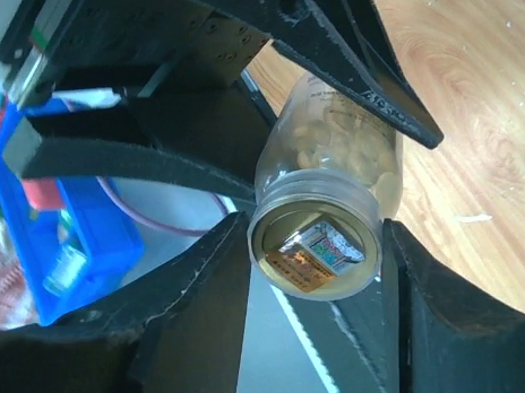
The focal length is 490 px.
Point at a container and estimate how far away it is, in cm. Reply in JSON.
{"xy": [328, 185], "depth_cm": 13.3}
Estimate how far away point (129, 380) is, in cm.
6.5
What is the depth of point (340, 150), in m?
0.15
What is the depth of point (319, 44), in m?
0.15
